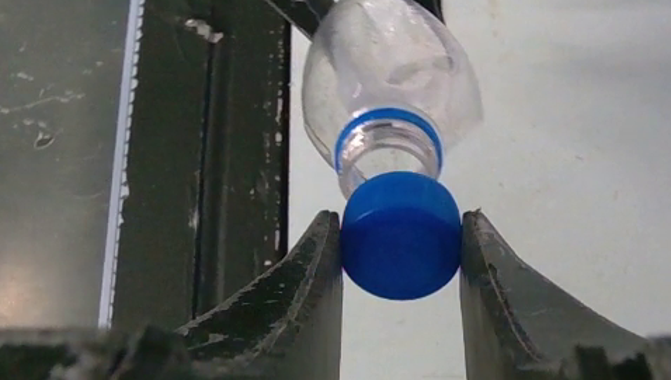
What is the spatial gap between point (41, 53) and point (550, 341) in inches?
20.93

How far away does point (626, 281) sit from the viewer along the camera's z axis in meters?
0.412

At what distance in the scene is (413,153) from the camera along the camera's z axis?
15.8 cm

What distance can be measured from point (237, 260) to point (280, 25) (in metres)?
0.190

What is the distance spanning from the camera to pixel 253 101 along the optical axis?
18.90 inches

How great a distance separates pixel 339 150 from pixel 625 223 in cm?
32.6

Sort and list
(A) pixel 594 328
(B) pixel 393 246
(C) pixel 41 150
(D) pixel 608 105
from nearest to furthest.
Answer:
(A) pixel 594 328 → (B) pixel 393 246 → (D) pixel 608 105 → (C) pixel 41 150

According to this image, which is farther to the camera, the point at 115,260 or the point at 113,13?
the point at 113,13

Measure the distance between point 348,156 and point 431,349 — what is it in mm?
291

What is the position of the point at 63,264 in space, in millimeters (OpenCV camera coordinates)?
(-197, 53, 470)

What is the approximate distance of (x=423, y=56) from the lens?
0.185 meters

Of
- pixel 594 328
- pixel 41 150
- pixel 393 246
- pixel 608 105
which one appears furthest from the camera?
pixel 41 150

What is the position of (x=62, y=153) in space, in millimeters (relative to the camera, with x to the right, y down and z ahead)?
(-208, -29, 490)

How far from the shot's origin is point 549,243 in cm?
42.6

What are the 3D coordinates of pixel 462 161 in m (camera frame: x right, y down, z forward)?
(0.096, -0.021, 0.448)

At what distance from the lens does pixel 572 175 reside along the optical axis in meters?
0.434

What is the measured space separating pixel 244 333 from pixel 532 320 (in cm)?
3.8

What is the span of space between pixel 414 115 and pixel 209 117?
33.5cm

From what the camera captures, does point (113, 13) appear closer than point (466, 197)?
No

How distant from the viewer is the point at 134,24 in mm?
509

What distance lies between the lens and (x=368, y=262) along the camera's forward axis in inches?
5.41

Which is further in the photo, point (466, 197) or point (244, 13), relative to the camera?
point (244, 13)

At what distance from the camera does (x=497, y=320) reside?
0.082 m
